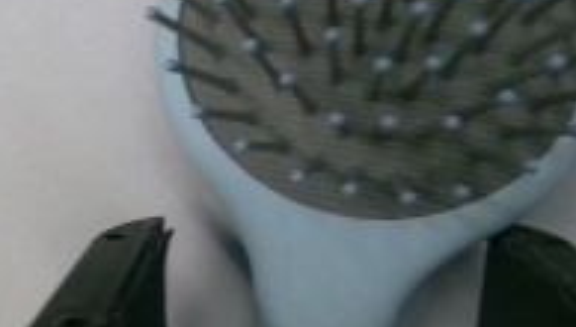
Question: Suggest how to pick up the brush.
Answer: Grip it by the smooth handle and avoid pressing on the bristles.

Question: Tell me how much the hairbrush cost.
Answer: Can't tell from the photo.

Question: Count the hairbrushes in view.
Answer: One hairbrush.

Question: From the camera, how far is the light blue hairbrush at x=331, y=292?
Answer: Around 8.2 cm.

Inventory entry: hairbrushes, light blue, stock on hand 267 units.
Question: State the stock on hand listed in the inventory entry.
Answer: The entry lists 267 units on hand.

